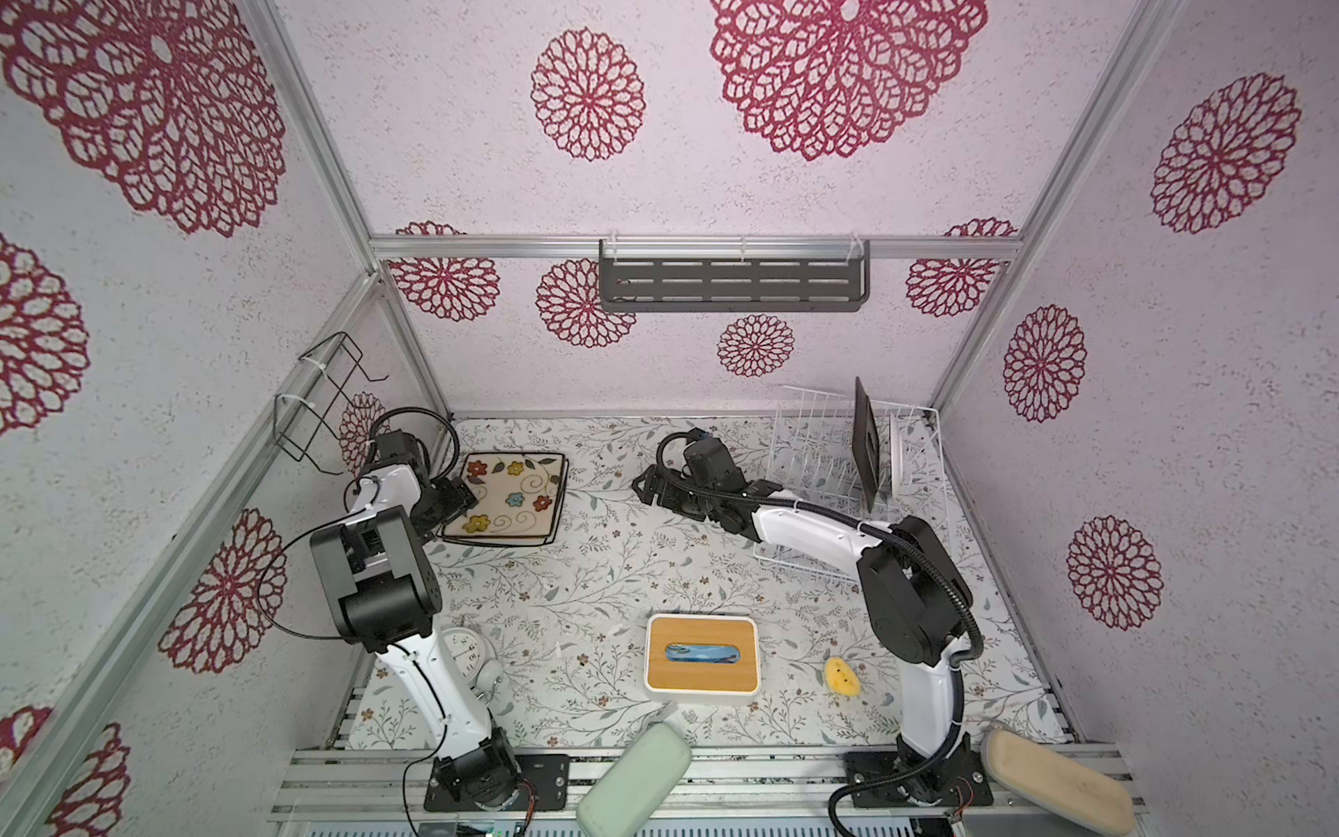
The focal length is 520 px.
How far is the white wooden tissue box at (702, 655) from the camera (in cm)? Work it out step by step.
Actual size ≈ 18.5 cm
Edges: (644, 655), (761, 655)
Size in pixels = 761 − 644 = 117 px
Distance = focal length × actual size ÷ size in pixels = 520 × 18.5 ÷ 117 = 82.2 cm
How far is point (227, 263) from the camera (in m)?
0.656
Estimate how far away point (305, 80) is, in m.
0.753
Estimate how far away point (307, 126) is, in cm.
76.9
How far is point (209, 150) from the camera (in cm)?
63.0
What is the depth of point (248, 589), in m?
0.698
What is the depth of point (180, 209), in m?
0.593
